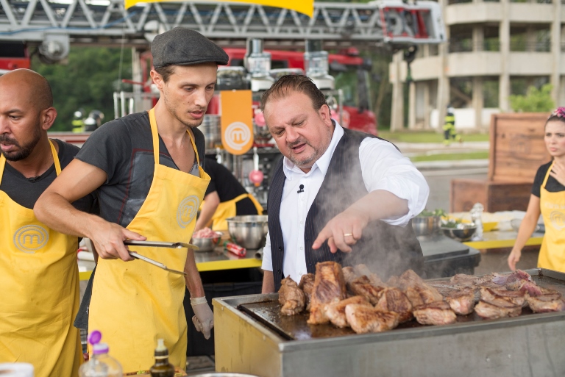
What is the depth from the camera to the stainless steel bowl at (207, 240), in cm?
465.2
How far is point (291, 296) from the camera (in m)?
2.240
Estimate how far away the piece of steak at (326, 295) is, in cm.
219.3
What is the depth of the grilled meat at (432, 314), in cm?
205.9
